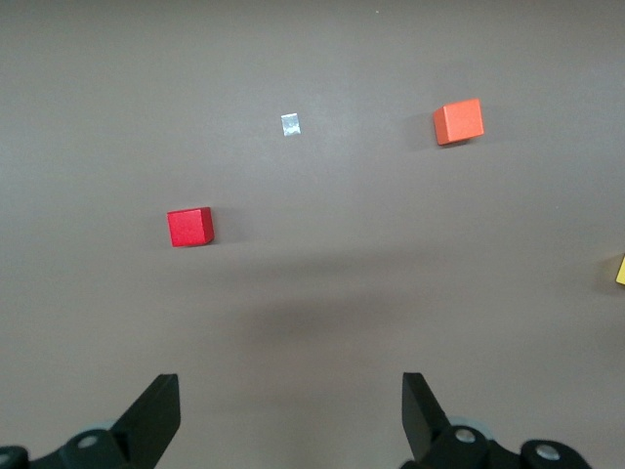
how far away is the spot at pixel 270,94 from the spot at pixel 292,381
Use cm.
Estimated: 44.6 cm.
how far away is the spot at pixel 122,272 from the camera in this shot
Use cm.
Roughly 58.5 cm from the viewpoint.
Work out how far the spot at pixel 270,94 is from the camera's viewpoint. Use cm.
About 55.0 cm.
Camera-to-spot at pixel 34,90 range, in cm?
Depth: 54.7 cm.
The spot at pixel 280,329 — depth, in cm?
59.9 cm, roughly.
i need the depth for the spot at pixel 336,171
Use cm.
Depth: 56.6 cm.
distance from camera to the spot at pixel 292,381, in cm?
61.1 cm, roughly.
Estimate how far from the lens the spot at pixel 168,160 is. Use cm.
The camera is 56.2 cm from the spot at pixel 168,160.
